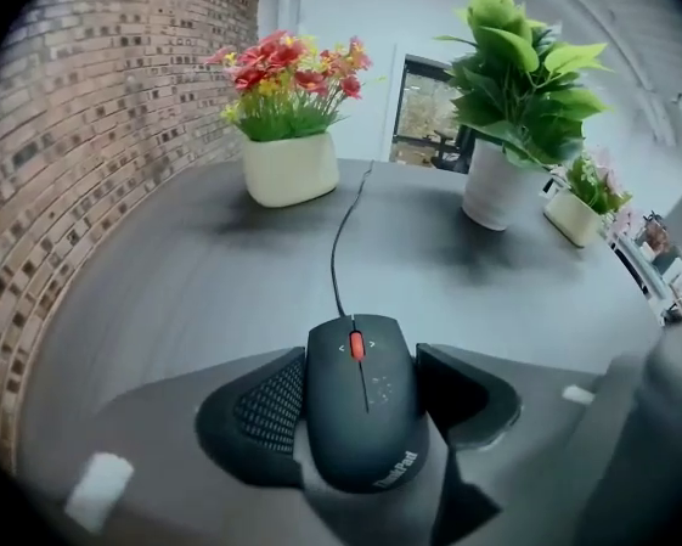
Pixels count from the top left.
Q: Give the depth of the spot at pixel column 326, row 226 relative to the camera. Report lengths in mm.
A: 211 mm
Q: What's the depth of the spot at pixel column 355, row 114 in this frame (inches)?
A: 57.3 in
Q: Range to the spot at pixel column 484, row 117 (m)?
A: 0.152 m
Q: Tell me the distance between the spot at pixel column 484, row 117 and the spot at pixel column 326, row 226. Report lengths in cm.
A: 26.4 cm
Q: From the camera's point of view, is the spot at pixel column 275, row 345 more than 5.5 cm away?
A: yep
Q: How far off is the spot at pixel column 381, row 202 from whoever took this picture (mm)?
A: 247 mm
